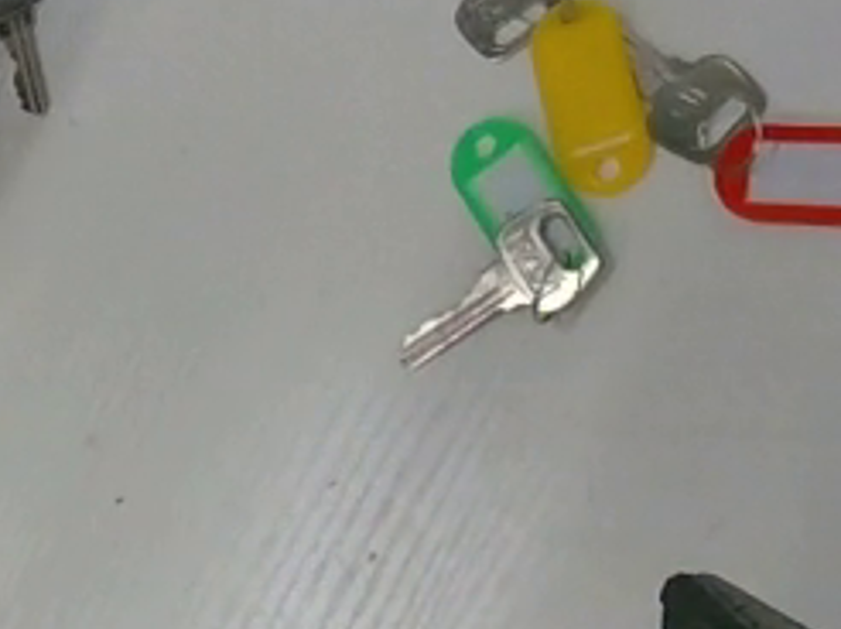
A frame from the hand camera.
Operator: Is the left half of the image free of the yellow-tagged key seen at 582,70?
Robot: yes
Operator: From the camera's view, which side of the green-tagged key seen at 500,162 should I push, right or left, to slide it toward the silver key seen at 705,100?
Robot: left
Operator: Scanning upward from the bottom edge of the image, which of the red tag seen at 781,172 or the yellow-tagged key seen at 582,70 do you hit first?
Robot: the red tag
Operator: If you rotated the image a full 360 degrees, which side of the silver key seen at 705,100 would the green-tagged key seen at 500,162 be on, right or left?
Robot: left
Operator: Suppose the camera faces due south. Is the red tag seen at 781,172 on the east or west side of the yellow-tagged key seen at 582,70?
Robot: west
